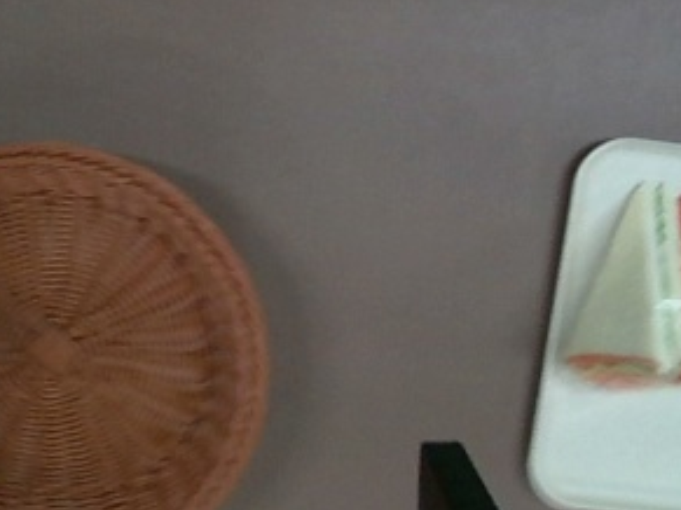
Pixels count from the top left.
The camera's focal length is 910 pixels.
### how far away is the spot at x=504, y=134 from the camera in this shot
About 63.4 centimetres from the camera.

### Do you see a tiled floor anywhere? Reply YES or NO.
NO

### Point to the reddish-brown wicker basket, then give the depth in centimeters.
x=47, y=359, 63.2 centimetres

### Locate the sandwich and estimate the distance from the camera (centimeters).
x=644, y=293, 64.7 centimetres

